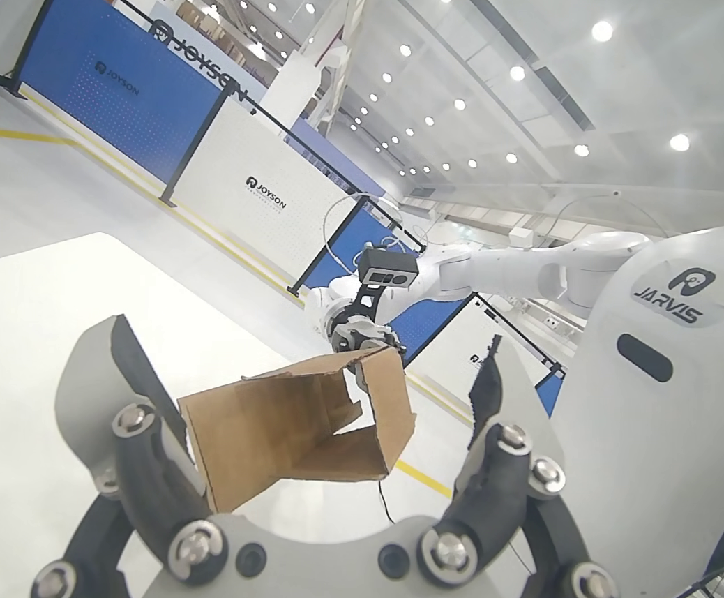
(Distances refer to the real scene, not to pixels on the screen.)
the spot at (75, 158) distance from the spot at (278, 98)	144.2in
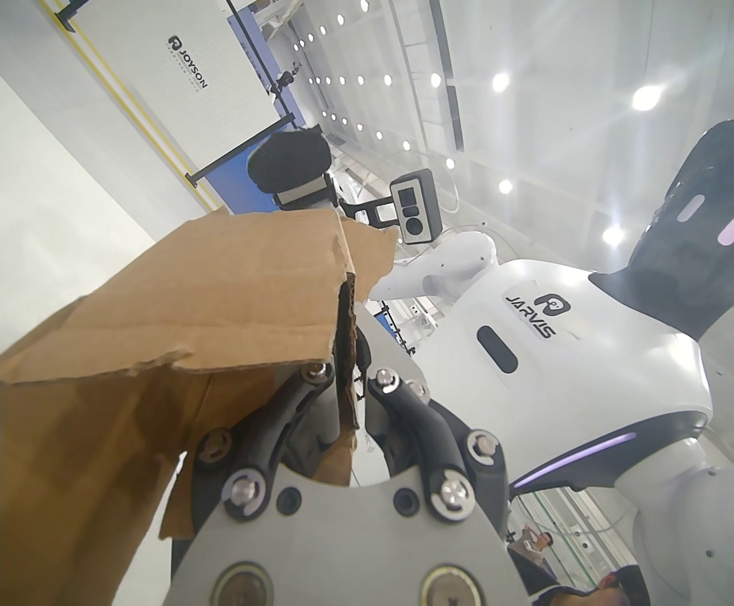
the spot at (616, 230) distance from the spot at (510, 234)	69.9in
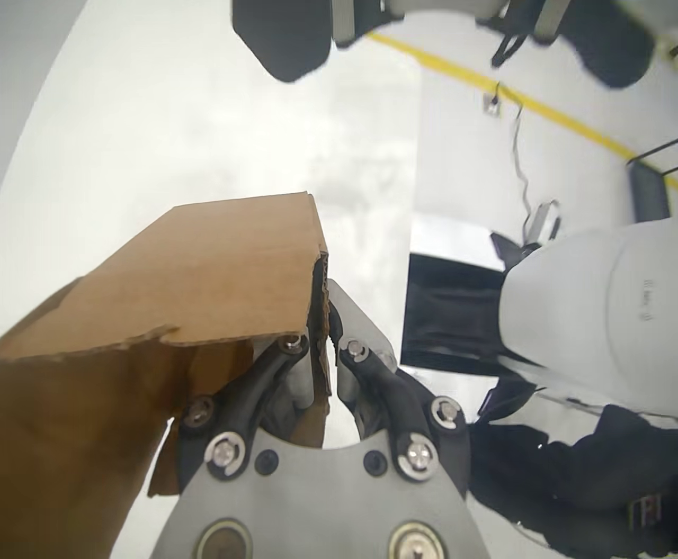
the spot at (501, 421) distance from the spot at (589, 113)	78.9in
